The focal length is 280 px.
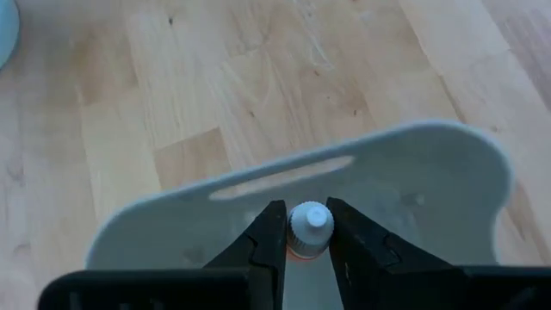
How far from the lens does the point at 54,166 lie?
7.23 inches

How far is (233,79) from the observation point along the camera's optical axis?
180 millimetres

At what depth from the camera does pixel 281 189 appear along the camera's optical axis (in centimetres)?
16.2

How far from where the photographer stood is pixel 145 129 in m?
0.181

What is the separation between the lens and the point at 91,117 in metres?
0.188

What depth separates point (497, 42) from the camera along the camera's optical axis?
6.36 inches

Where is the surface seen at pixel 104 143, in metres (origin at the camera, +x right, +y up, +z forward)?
(-0.114, 0.010, 0.182)

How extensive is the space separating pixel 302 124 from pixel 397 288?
0.123 m

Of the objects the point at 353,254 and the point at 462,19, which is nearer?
the point at 353,254

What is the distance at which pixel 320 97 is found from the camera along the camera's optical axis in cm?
16.9

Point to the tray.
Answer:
(413, 142)

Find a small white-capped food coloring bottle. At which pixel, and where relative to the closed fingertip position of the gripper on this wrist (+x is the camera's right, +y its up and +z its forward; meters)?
[310, 219], offset (0.000, 0.000, -0.025)

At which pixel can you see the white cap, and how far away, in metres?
[301, 238], 0.085 metres

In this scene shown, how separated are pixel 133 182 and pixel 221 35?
112 millimetres

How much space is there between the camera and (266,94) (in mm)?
175

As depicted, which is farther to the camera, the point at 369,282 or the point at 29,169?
the point at 29,169

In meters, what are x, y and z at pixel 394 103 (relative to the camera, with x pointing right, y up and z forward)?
(0.068, 0.032, 0.162)

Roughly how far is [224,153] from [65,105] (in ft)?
0.401

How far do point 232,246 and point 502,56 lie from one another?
18.6 cm
